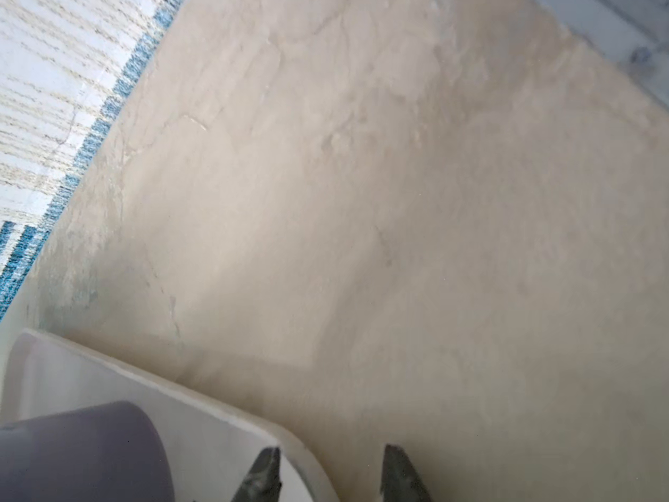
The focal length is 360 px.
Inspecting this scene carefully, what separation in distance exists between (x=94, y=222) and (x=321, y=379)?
18.6 cm

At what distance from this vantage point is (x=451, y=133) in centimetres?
10.1

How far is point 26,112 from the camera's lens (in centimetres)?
23.6

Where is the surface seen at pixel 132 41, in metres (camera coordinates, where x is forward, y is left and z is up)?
(0.232, 0.128, 0.124)

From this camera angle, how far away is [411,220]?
0.104 m

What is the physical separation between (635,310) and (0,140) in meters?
0.340

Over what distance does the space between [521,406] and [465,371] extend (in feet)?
0.046

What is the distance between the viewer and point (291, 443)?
0.104m

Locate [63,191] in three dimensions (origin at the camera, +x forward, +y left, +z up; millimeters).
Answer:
(287, 216, 44)

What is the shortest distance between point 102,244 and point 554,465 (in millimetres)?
233

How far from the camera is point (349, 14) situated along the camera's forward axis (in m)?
0.127

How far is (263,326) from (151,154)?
0.118 metres

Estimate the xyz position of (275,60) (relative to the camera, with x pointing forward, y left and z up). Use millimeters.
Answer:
(146, 24, 70)

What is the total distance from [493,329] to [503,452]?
27 millimetres

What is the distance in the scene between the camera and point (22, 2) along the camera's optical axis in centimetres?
19.7

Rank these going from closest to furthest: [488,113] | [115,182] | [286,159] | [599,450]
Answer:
[599,450]
[488,113]
[286,159]
[115,182]

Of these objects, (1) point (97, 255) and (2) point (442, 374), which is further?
(1) point (97, 255)

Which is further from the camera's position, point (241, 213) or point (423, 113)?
point (241, 213)

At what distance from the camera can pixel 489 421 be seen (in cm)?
8.6

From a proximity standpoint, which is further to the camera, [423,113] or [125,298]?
[125,298]

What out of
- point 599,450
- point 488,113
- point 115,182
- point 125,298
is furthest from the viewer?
point 115,182

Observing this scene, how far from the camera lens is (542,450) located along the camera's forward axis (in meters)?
0.079

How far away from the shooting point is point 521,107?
9.2 cm
